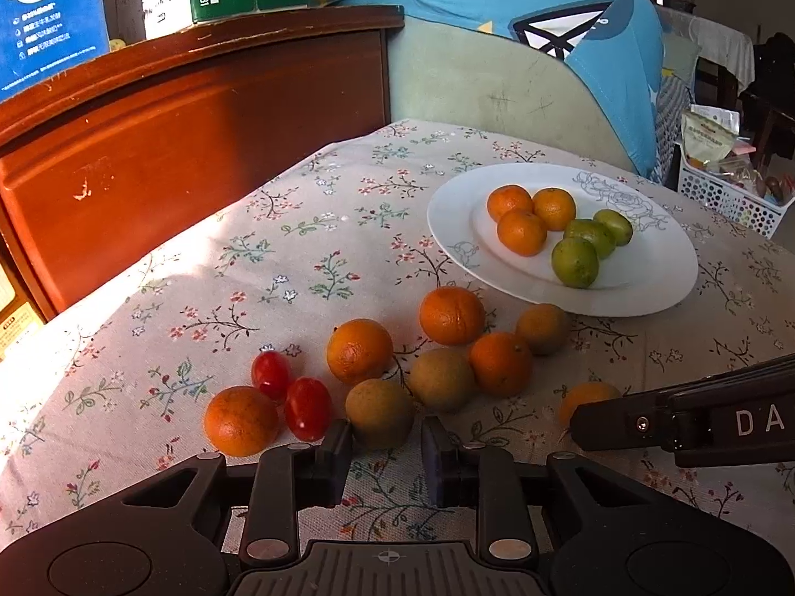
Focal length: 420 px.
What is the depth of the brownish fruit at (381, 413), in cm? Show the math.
Actual span ≈ 3.0 cm
Endpoints: (368, 379), (395, 448)
Span in the image = √((395 − 368)² + (448 − 379)²) = 74 px
Depth = focal length × actual span / span in the image = 420 × 3.0 / 74 = 17.0 cm
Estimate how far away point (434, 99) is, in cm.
45.0
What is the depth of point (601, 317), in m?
0.219
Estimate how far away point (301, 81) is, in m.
0.358
